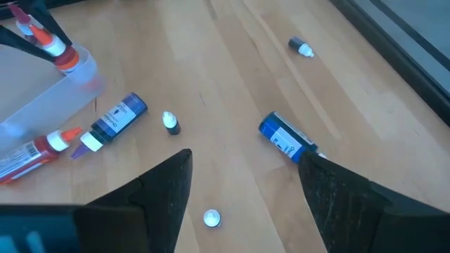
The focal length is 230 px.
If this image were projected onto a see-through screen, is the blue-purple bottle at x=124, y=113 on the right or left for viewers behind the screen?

right

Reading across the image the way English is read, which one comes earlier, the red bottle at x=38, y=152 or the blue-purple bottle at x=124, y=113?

the red bottle

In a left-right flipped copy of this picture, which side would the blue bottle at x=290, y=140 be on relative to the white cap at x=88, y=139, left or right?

left

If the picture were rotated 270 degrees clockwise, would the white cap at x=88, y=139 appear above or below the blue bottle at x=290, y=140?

below

